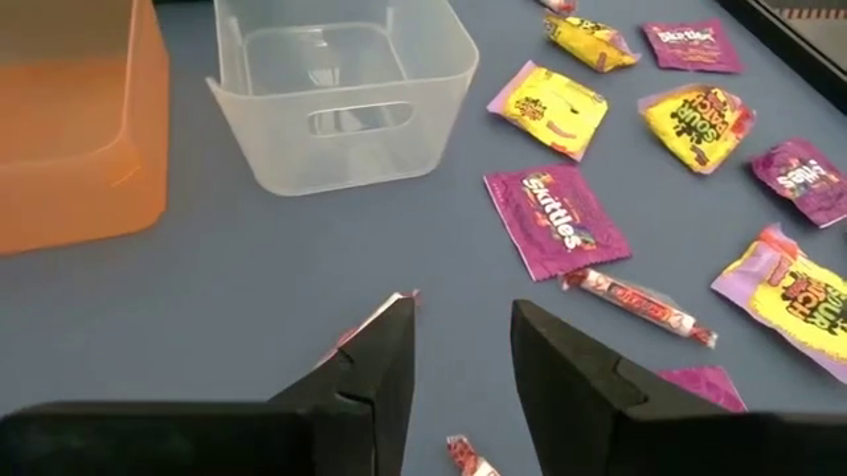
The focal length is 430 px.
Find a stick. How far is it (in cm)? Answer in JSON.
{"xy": [635, 303], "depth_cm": 24.1}
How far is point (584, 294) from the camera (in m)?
0.25
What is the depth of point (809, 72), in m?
0.40
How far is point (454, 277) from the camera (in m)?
0.25
